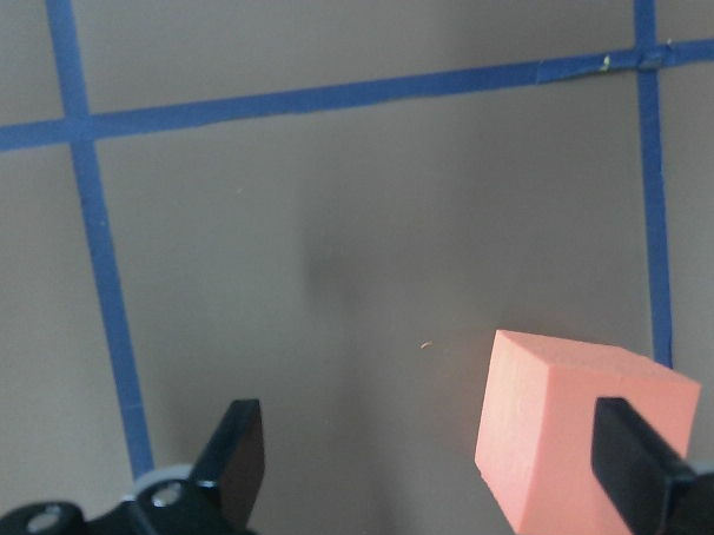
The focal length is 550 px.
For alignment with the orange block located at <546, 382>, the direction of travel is right.
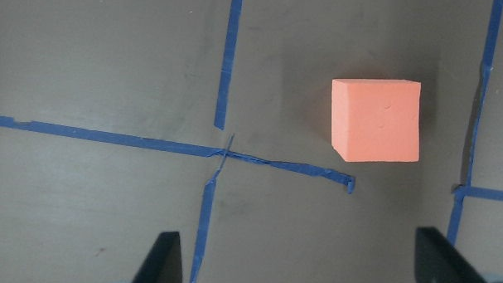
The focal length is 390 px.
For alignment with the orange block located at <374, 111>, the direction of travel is right.
